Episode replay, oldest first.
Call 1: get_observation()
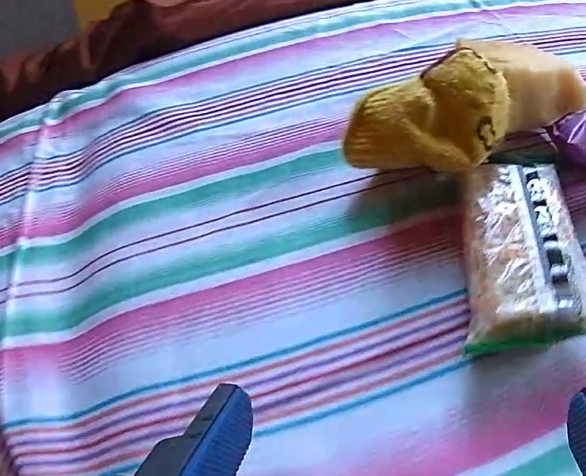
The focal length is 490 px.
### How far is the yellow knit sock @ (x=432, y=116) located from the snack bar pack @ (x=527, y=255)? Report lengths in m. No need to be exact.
0.07 m

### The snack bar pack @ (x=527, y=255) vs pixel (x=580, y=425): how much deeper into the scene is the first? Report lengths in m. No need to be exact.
0.09 m

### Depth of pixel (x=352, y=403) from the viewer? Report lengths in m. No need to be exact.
0.17 m

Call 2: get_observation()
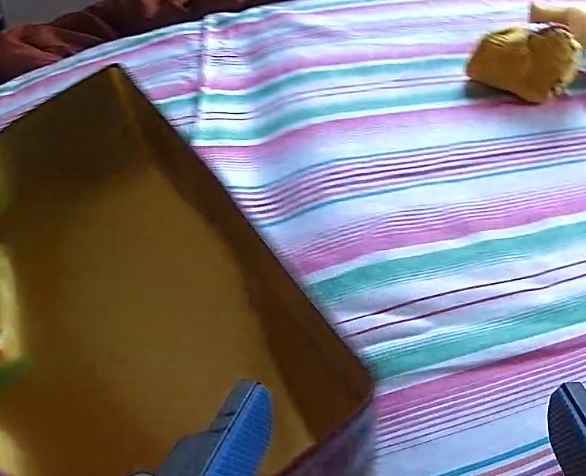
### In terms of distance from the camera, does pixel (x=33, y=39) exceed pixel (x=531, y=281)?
yes

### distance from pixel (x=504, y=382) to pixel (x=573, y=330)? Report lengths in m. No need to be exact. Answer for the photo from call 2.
0.04 m

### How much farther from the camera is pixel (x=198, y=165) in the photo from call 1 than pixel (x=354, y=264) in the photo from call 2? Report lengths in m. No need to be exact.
0.04 m

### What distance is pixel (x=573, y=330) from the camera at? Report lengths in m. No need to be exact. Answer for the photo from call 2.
0.19 m

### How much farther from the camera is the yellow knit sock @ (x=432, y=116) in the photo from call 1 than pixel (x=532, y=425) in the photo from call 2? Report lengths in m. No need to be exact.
0.04 m

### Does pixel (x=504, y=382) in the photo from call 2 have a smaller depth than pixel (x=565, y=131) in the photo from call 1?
yes

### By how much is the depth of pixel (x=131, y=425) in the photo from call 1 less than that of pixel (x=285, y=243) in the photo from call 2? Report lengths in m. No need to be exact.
0.07 m

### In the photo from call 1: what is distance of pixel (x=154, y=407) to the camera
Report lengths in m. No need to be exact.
0.19 m

